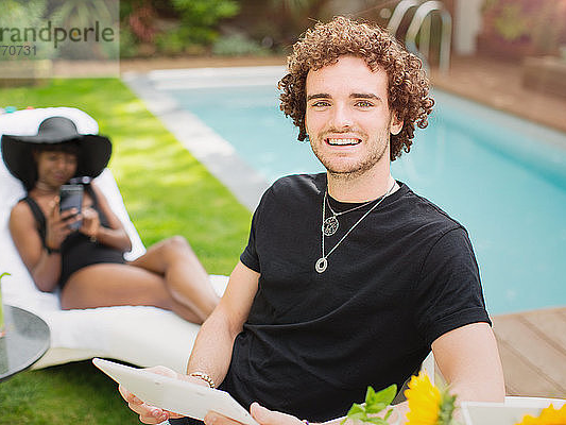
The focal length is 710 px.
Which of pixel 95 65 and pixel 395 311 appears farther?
pixel 95 65

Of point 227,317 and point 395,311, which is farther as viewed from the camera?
point 227,317

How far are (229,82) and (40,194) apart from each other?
19.9 ft

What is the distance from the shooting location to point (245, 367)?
1755 millimetres

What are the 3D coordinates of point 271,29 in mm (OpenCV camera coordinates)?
(-177, -2770, 10710)

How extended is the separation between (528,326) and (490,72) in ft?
22.3

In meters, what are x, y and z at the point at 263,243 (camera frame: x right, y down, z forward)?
(-0.05, 0.08, 1.78)

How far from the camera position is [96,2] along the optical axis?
378 inches

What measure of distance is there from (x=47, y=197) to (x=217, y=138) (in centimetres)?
334

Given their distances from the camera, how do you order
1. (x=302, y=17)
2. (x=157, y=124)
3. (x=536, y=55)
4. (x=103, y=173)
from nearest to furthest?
(x=103, y=173), (x=157, y=124), (x=536, y=55), (x=302, y=17)

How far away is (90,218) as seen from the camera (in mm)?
2919

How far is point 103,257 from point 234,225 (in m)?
1.51

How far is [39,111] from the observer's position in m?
3.23

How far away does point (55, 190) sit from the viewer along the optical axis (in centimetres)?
292

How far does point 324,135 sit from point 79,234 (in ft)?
5.18

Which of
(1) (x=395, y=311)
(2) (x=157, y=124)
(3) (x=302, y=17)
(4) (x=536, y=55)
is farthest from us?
(3) (x=302, y=17)

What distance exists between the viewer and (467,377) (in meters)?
1.34

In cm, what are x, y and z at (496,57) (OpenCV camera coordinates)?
(303, -220, 1009)

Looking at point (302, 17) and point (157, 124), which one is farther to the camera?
point (302, 17)

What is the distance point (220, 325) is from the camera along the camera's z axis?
5.99ft

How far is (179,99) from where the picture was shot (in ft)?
26.6

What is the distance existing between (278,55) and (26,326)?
849cm

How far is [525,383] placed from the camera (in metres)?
2.42
